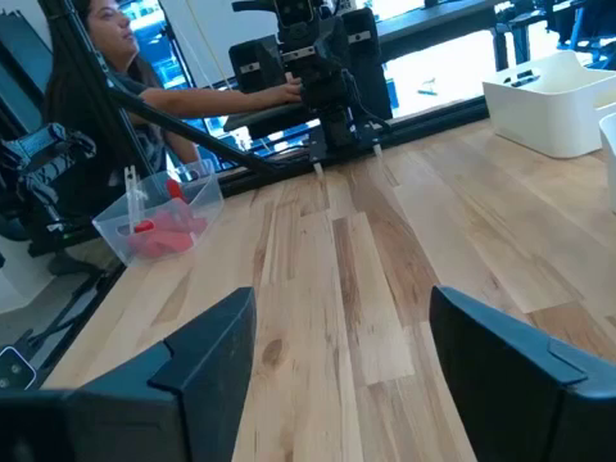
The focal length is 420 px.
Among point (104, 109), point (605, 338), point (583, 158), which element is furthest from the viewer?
point (104, 109)

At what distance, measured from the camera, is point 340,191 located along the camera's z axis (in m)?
0.625

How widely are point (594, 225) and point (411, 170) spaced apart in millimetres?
276

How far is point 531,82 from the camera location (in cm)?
63.0

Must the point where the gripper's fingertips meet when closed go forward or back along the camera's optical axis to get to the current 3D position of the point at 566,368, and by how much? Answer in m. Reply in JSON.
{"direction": "back", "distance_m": 0.046}

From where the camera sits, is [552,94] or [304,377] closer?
[304,377]

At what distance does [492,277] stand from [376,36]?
37.0 centimetres

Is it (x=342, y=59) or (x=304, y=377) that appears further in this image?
(x=342, y=59)

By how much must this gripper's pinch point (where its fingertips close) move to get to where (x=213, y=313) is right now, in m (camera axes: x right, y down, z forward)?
(-0.031, -0.001, -0.021)

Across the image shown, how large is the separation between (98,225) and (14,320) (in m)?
2.815

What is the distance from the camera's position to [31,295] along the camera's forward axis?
301.5 cm

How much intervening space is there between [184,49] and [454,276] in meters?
3.146

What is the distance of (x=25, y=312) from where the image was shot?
2.829 meters

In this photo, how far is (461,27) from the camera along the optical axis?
104.1 cm

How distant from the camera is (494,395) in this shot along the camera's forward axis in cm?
7.6

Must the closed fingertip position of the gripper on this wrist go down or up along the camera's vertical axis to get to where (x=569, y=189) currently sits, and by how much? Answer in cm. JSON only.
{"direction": "up", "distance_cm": 6.3}

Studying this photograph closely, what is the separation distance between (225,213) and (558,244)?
0.491m

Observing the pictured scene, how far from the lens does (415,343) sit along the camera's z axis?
31.4 cm

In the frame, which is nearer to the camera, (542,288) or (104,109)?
(542,288)

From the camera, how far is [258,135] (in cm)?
111.2

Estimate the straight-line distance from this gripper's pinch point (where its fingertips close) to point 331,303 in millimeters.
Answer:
284

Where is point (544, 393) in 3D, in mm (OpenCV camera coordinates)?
(36, 25, 62)

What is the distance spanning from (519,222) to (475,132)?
0.303 metres

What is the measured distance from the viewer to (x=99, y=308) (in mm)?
526

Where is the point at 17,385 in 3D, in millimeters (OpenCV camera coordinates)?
(-274, 146, 388)

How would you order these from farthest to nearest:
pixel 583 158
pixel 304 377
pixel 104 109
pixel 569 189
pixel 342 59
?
pixel 104 109 > pixel 342 59 > pixel 583 158 > pixel 569 189 > pixel 304 377

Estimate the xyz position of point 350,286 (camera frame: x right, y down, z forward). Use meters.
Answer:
(0.042, 0.054, 0.402)
